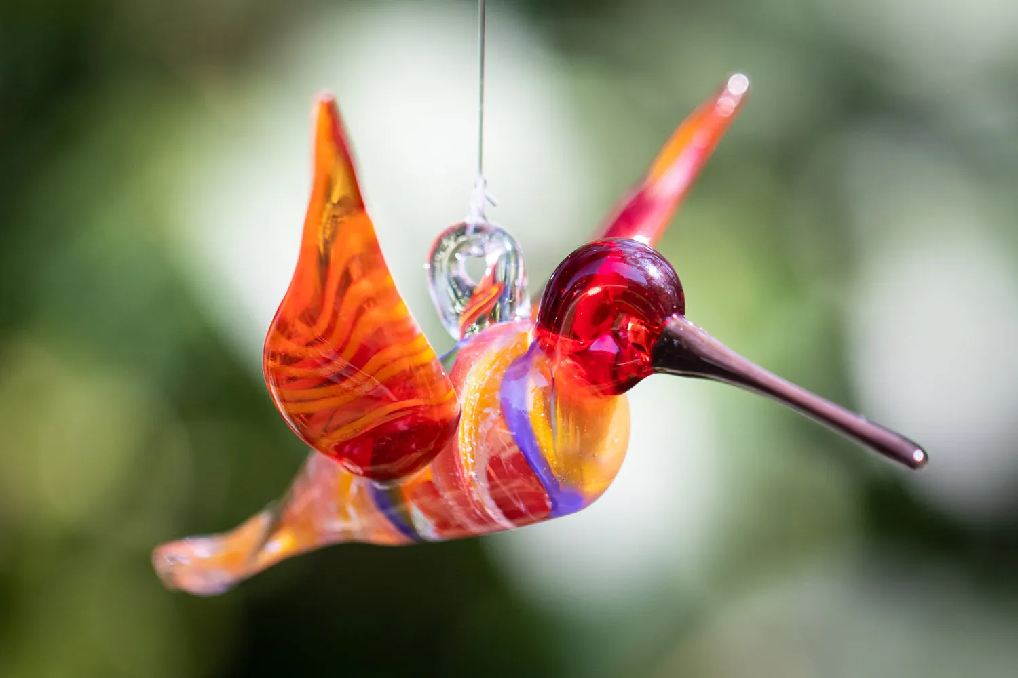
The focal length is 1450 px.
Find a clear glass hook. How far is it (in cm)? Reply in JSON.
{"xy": [482, 293], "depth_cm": 14.8}
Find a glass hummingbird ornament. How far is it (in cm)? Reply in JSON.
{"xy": [488, 386], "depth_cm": 13.7}
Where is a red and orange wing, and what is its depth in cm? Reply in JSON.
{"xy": [352, 337], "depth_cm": 12.7}
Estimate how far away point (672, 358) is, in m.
0.126
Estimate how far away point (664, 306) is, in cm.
12.8
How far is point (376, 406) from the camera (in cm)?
13.1
